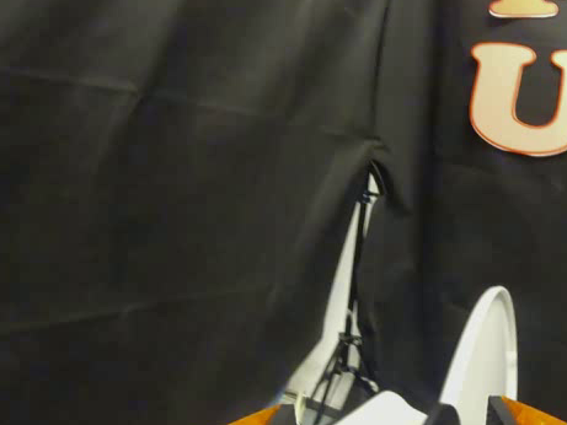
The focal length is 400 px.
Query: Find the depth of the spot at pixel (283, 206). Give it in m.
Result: Roughly 0.971 m.
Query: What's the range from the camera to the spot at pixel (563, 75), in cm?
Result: Estimated at 74.9 cm.
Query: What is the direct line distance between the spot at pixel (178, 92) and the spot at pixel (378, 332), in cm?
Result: Roughly 97.0 cm.
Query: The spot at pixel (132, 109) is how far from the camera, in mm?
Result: 651 mm, roughly.
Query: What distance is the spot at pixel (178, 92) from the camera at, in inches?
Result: I'd estimate 28.0 in.
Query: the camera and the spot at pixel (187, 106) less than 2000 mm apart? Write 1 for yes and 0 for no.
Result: 1
